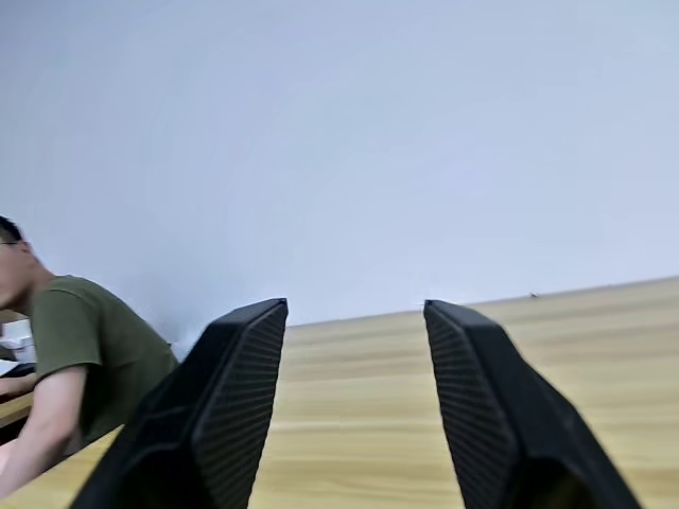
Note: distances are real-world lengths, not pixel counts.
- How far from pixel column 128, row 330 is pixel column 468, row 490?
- 856 mm.
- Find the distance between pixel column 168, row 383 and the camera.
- 60 mm.
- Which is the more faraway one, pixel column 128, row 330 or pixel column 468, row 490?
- Pixel column 128, row 330.
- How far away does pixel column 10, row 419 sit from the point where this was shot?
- 722 mm.
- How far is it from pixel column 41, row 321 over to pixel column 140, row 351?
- 191 mm.
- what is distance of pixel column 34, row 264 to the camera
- 741 mm.
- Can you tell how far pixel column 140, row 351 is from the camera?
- 743 mm.
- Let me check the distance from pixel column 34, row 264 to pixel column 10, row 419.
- 362 mm.
